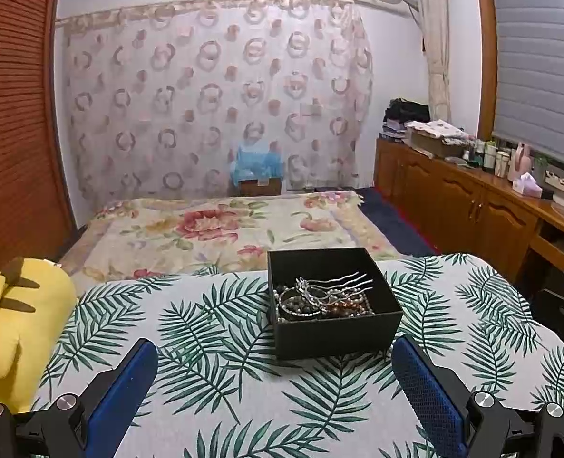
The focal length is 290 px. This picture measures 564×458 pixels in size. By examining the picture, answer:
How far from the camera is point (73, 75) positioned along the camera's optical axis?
1510 mm

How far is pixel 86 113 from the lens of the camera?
166.2cm

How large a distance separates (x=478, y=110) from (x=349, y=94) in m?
0.973

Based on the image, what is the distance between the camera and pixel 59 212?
997 millimetres

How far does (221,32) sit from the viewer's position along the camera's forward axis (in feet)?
5.541

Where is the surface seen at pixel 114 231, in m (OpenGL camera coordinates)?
(-0.692, 0.003, -1.077)

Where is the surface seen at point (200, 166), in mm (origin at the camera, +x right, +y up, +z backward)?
(-590, 463, -2067)

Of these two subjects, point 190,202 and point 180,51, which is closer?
point 190,202

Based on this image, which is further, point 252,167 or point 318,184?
point 318,184

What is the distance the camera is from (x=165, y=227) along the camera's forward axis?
118.4 centimetres

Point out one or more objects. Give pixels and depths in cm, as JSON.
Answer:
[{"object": "cloth", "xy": [252, 433], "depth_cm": 20.2}]

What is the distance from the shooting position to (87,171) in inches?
72.52

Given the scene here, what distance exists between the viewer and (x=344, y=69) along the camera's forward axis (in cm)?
194.8

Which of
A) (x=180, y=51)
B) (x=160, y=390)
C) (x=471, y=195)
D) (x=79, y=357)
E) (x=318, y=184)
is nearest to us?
(x=160, y=390)

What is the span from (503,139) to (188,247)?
2000mm

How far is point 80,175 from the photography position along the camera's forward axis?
6.037 ft

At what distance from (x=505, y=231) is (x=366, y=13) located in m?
1.874

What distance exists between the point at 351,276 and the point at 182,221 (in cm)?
102.7
